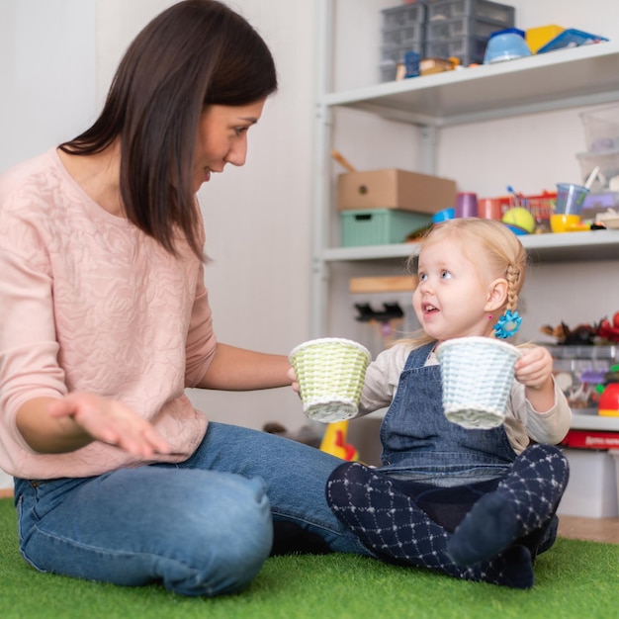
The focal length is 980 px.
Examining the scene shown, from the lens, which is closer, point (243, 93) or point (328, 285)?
point (243, 93)

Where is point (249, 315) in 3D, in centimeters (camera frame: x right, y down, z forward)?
(-15, 2, 242)

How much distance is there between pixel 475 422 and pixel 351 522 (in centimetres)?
25

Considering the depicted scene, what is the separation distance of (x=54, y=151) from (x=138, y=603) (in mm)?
588

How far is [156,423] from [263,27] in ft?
4.59

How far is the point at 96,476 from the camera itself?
128 cm

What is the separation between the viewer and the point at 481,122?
2.76 m

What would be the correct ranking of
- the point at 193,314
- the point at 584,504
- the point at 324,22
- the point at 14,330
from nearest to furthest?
1. the point at 14,330
2. the point at 193,314
3. the point at 584,504
4. the point at 324,22

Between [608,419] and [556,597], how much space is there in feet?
3.22

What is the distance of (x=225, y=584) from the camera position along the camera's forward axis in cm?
110

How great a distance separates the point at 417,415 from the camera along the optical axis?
1.42 m

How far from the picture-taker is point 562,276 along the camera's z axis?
8.39 ft

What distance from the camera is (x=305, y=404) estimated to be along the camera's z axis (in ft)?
4.09

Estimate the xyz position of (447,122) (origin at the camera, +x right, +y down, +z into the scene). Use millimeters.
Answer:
(396, -538, 2816)

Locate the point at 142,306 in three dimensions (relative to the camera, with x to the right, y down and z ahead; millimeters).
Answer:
(-225, -5, 1321)

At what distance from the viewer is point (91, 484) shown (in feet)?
4.02

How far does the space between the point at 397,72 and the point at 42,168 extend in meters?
1.54

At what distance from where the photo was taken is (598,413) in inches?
84.3

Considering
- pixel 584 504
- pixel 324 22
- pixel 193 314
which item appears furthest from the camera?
pixel 324 22

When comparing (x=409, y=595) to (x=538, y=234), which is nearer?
(x=409, y=595)

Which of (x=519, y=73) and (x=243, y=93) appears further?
(x=519, y=73)

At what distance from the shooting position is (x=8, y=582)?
1.23 meters

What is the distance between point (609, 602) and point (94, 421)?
25.7 inches
